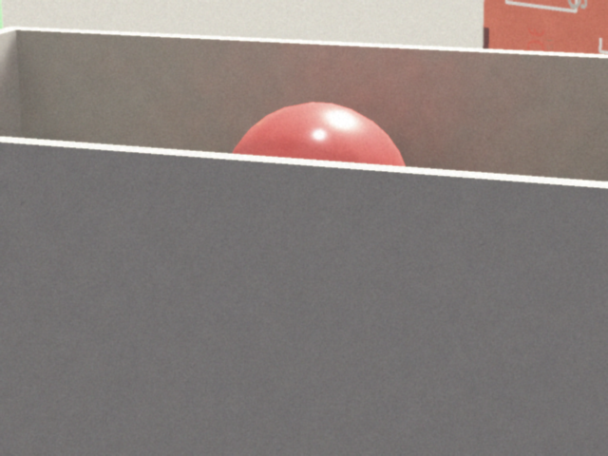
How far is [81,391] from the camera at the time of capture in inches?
17.64

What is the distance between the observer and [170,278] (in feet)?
1.404

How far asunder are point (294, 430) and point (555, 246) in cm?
9.2

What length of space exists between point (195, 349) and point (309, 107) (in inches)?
5.23

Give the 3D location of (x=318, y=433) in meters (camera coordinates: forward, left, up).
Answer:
(0.424, -0.004, -0.056)

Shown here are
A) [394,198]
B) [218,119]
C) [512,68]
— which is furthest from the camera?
[218,119]

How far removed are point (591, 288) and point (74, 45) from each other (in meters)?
0.317

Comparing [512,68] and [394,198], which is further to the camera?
[512,68]

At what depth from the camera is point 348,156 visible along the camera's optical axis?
51.9cm

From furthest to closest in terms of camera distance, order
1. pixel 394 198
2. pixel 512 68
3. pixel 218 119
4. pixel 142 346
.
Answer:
1. pixel 218 119
2. pixel 512 68
3. pixel 142 346
4. pixel 394 198

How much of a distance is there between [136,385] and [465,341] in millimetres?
99

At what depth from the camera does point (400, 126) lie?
0.599m

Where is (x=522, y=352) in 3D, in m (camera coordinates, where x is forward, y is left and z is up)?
(0.397, -0.056, -0.032)

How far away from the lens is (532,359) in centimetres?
39.6

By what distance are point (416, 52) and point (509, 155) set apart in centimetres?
5.3

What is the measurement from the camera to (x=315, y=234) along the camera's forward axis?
409 millimetres

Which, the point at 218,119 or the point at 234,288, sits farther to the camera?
the point at 218,119

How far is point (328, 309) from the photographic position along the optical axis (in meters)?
0.413

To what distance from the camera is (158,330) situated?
434 millimetres

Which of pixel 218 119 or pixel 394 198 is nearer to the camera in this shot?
pixel 394 198

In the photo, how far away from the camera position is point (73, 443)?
17.86 inches

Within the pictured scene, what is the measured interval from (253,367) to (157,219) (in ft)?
0.159

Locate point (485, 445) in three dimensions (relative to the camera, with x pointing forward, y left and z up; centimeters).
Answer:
(40.7, -4.8, -5.7)
